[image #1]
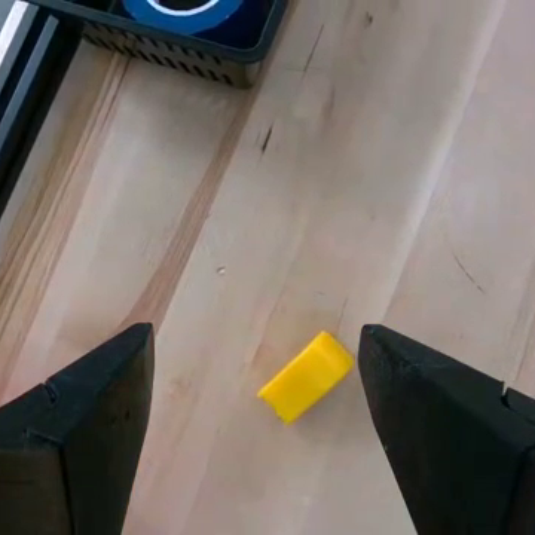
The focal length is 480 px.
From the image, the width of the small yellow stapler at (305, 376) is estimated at 1.9 cm.
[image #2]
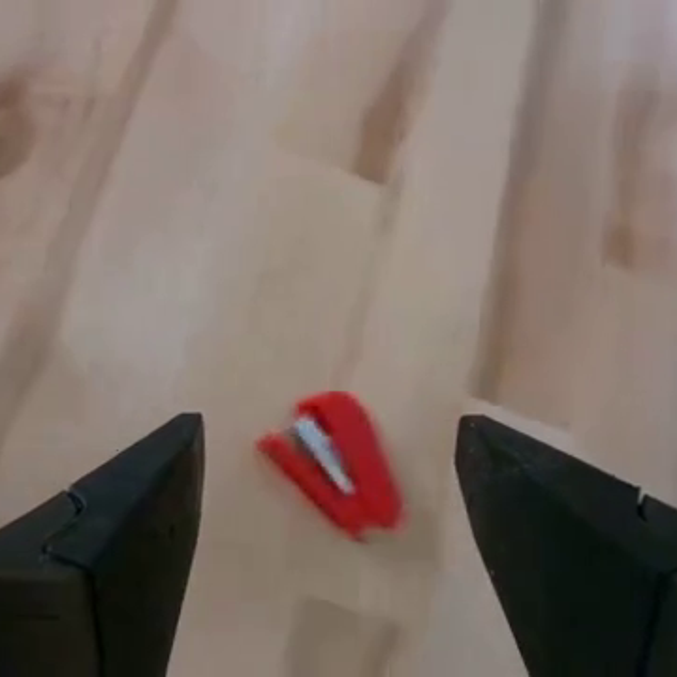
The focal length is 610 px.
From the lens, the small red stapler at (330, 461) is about 16.3 cm away.
